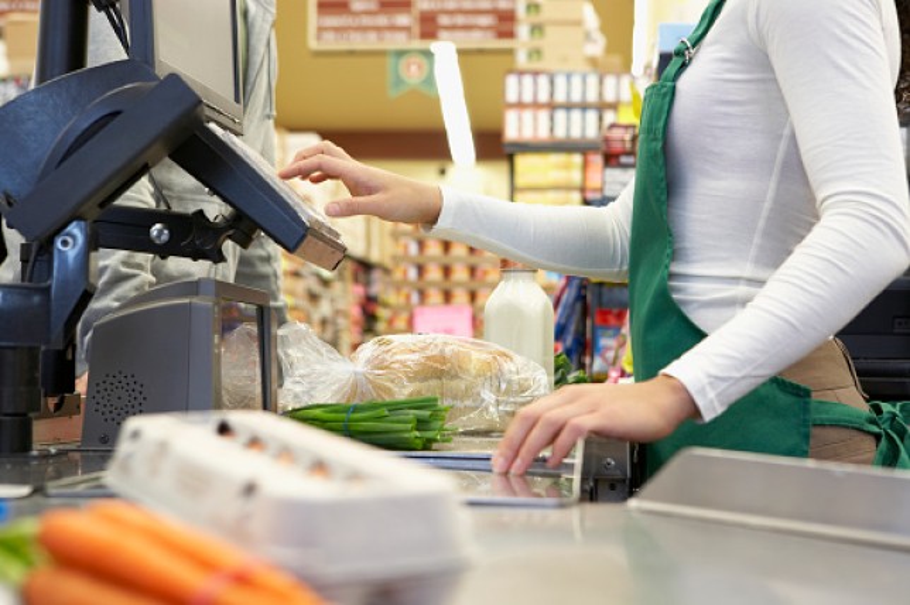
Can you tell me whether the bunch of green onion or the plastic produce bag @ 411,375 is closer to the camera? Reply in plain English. The bunch of green onion is closer.
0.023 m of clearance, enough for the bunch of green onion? no
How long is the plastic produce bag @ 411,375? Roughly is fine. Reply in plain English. It's about 0.4 m long.
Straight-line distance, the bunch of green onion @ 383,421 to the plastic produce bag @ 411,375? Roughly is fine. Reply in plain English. Close to 0.3 m.
